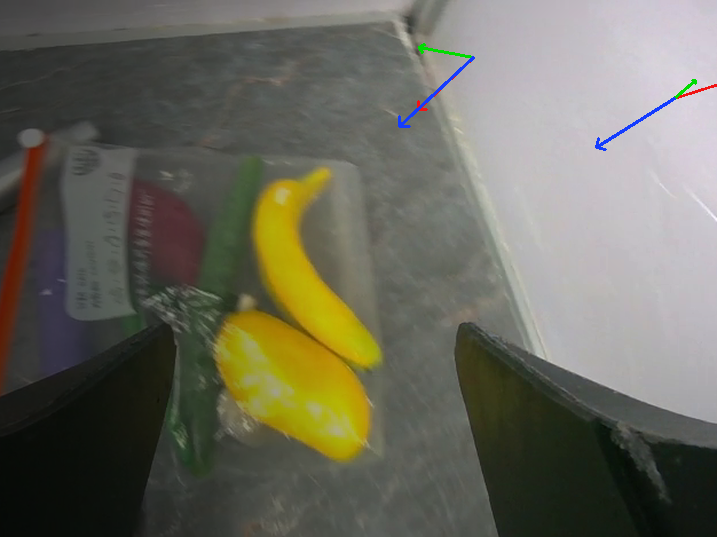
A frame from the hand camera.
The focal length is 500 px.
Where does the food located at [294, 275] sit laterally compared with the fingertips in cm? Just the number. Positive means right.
-1.5

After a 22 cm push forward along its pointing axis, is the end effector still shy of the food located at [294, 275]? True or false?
False

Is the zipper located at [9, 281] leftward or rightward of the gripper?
left

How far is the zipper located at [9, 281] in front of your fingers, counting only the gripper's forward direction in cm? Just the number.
14.1

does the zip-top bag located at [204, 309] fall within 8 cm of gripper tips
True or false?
False

